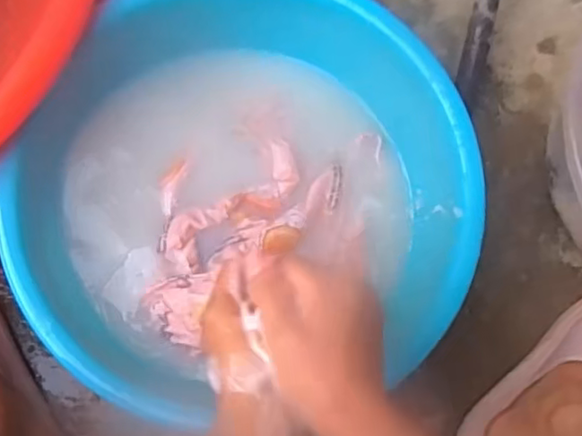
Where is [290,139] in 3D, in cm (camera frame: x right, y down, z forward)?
(-0.2, -7.8, 64.1)

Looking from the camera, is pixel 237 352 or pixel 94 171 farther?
pixel 94 171

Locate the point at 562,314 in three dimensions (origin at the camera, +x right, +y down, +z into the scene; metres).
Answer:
(0.290, 0.105, 0.671)

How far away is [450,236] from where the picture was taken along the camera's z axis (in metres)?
0.561

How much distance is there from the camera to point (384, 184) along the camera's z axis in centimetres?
64.0

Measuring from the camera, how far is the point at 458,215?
1.817ft

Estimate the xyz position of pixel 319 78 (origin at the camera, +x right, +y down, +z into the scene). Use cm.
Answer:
(2.7, -13.4, 62.6)

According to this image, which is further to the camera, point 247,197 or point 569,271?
point 569,271

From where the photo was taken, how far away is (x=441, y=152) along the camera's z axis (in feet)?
1.895

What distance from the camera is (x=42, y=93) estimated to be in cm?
53.8

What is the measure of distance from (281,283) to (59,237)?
300 mm

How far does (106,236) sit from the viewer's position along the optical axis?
1.932 ft

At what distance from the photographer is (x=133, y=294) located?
22.59 inches

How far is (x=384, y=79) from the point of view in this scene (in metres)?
0.605

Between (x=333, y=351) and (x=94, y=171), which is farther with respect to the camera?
(x=94, y=171)

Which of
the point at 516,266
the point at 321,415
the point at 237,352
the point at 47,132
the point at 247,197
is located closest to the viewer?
the point at 321,415

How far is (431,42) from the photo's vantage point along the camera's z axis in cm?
74.0

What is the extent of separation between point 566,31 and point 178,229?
19.92 inches

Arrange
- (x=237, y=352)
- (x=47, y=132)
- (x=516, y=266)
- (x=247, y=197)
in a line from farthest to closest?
1. (x=516, y=266)
2. (x=247, y=197)
3. (x=47, y=132)
4. (x=237, y=352)

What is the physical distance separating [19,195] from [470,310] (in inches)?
18.05

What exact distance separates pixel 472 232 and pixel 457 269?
34 mm

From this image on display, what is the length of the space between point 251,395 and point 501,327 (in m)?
0.395

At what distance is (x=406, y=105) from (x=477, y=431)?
13.03 inches
